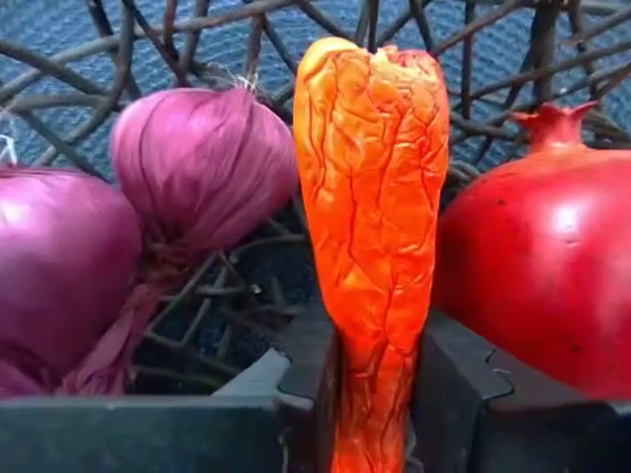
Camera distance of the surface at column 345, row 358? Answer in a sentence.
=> The camera sees the surface at column 345, row 358 at a depth of 82 mm.
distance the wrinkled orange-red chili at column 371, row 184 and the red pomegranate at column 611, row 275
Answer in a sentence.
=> The wrinkled orange-red chili at column 371, row 184 and the red pomegranate at column 611, row 275 are 55 mm apart.
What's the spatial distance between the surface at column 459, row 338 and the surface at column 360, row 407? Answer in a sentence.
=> The distance separating the surface at column 459, row 338 and the surface at column 360, row 407 is roughly 24 mm.
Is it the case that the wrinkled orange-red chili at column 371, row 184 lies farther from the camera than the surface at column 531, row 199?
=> No
